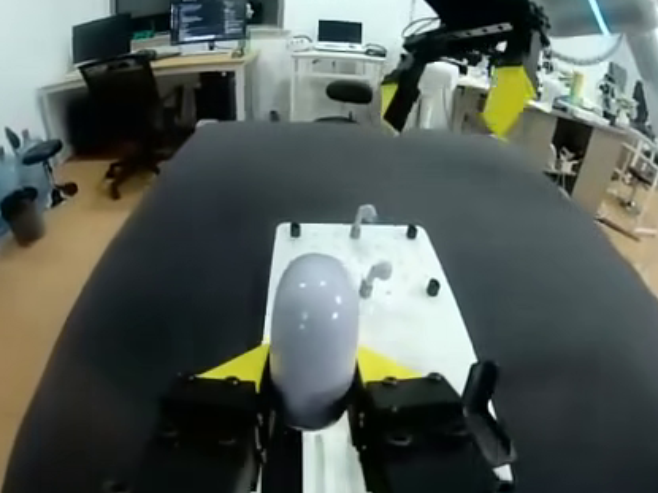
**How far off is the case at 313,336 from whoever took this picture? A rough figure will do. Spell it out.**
Eight centimetres.

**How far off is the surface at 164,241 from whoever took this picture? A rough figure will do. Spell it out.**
Thirty-two centimetres.

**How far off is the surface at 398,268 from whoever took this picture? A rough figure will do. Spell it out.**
Thirty centimetres.

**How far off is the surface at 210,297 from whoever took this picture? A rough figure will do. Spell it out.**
Twenty-seven centimetres.

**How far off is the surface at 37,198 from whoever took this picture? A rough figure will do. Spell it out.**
One hundred thirty-one centimetres.

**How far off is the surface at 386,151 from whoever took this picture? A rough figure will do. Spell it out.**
Fifty-four centimetres.

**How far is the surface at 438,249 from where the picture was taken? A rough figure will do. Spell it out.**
Thirty-four centimetres.

